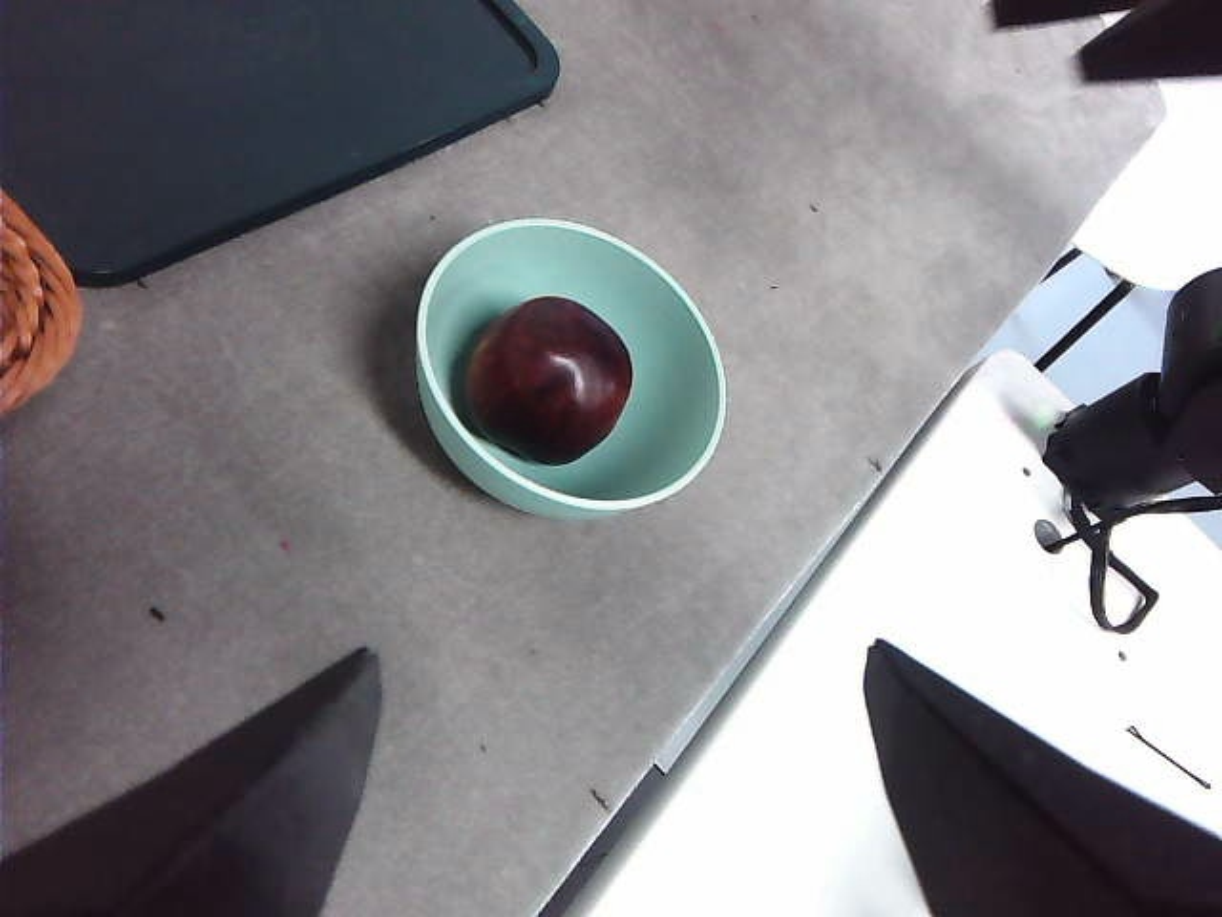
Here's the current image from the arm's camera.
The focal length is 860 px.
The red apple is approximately 2.3 in in width.
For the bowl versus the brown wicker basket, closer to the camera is the brown wicker basket.
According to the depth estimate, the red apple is 12.1 in from the camera.
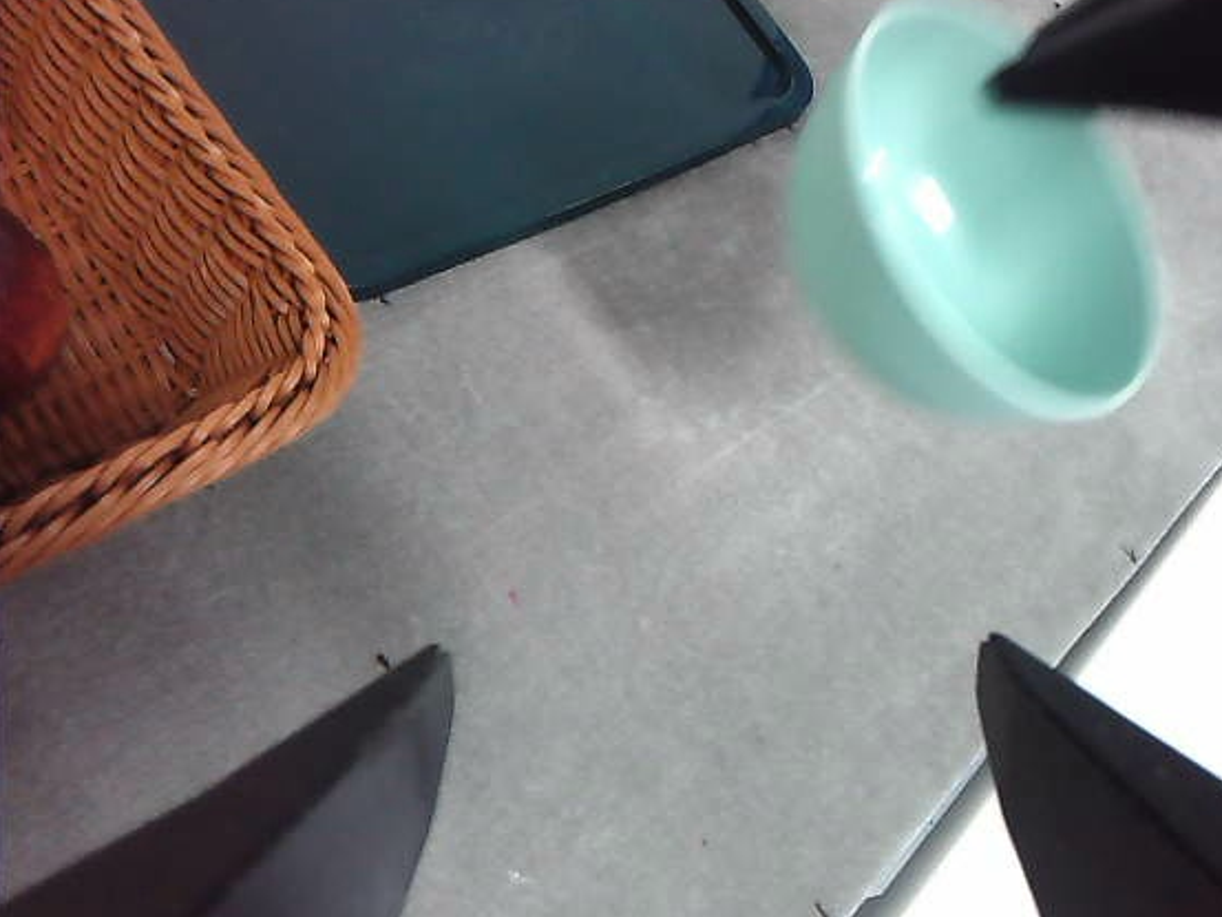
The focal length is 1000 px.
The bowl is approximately 4.6 in in width.
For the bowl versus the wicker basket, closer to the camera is the wicker basket.
